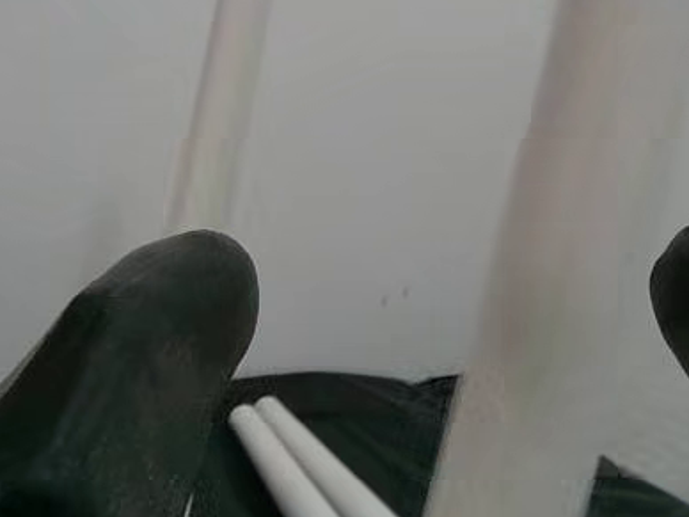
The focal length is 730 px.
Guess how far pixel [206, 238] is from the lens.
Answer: About 9.8 centimeters
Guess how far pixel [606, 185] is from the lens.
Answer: About 11.3 centimeters
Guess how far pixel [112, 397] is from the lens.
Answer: About 6.4 centimeters
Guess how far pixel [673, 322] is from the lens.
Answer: About 9.4 centimeters
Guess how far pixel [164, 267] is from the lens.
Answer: About 8.4 centimeters
